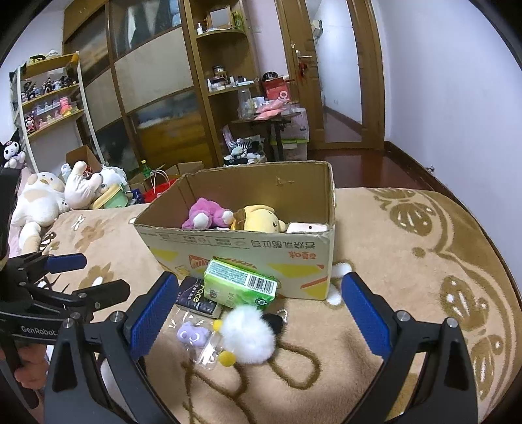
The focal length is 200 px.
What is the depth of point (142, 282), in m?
0.287
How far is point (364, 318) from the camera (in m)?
0.076
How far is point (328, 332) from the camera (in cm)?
18.5
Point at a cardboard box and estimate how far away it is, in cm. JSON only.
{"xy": [248, 248], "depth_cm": 18.9}
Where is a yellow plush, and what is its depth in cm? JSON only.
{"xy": [258, 223], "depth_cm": 26.8}
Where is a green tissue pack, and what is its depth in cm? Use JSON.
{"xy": [240, 282], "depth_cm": 19.7}
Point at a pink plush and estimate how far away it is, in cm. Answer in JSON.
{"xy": [206, 217], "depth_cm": 26.8}
